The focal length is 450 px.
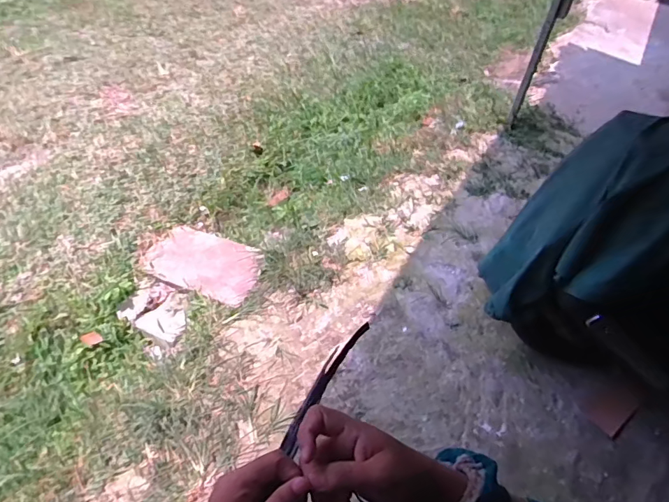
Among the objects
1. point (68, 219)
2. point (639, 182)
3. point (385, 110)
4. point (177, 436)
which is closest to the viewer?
point (639, 182)

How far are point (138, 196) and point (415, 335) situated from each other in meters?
1.371

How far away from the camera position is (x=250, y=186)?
2234 millimetres

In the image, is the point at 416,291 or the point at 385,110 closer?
the point at 416,291

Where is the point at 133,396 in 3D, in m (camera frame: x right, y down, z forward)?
(-0.623, 0.450, 1.430)

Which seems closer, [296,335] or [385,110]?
[296,335]

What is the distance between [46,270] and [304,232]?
3.350 feet

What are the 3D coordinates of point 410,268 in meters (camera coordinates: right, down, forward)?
(0.307, 0.071, 1.802)

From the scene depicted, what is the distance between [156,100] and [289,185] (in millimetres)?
956

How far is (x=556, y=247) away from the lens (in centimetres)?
125.7

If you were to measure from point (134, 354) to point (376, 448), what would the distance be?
61.04 inches

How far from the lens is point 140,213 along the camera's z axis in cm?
203.4

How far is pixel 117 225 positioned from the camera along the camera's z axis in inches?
77.78

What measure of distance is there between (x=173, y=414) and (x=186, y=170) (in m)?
1.217

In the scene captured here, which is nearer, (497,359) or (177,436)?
(177,436)

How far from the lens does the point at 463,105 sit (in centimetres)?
255.4

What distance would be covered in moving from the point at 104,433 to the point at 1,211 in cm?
117.4

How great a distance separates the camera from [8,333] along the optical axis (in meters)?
1.662

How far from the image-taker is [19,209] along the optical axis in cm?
197.4

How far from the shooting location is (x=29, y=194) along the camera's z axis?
202.9 cm

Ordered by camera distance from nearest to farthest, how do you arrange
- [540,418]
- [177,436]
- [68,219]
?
[177,436]
[540,418]
[68,219]

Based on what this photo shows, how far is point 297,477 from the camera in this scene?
0.338m

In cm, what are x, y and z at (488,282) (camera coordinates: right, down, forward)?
(54.2, 11.1, 156.6)
